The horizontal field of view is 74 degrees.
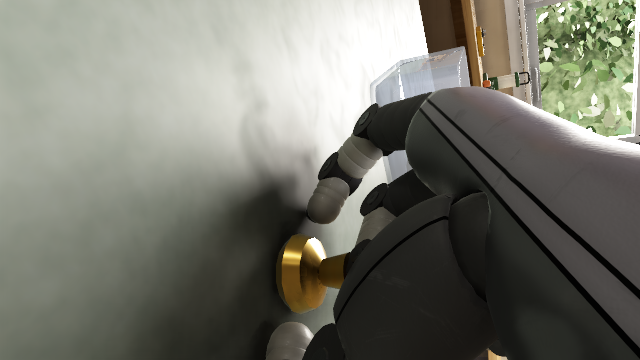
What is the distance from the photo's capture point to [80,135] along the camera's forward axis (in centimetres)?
8.7

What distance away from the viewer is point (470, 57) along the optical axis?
1.520m

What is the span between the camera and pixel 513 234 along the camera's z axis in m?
0.062

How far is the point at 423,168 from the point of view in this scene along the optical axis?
0.347 feet

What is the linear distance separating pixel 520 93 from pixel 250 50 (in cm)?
224.1

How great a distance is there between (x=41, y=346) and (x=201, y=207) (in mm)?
51

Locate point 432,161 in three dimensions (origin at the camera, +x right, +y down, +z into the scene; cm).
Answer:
(2.7, -0.4, 10.1)

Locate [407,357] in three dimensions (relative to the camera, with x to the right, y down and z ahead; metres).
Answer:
(0.016, 0.033, 0.078)

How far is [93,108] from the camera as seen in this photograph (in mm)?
90

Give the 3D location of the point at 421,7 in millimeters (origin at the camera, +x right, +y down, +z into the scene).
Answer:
(491, -834, 2045)

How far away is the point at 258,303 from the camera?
139 mm

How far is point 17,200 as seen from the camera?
7.4 cm

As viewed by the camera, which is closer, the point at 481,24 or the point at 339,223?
the point at 339,223

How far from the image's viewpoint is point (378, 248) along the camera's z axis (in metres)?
0.084

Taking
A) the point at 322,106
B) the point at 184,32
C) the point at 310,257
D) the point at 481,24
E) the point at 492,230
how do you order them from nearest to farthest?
1. the point at 492,230
2. the point at 184,32
3. the point at 310,257
4. the point at 322,106
5. the point at 481,24

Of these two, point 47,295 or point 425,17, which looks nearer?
point 47,295

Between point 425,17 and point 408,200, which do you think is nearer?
point 408,200

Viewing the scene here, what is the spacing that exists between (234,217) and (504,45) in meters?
2.202

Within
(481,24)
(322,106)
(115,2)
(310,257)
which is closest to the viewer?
(115,2)

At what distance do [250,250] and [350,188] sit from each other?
5.6cm

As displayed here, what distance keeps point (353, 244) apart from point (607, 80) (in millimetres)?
9528

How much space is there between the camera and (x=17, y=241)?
0.073 m

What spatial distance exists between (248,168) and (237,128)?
0.045 ft
